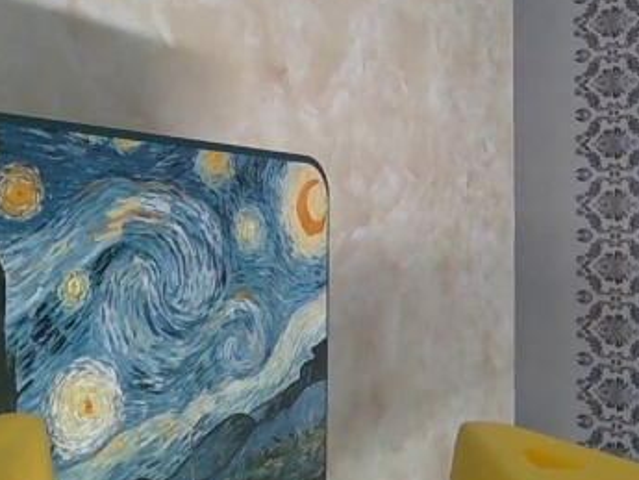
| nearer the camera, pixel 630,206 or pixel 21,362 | pixel 21,362 |
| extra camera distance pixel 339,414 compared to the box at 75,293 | 25.7 cm |
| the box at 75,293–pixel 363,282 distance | 29.3 cm |
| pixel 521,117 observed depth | 77.2 cm |
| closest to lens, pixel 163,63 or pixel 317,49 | pixel 163,63 |
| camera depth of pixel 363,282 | 45.1 cm |
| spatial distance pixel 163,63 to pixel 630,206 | 55.5 cm |
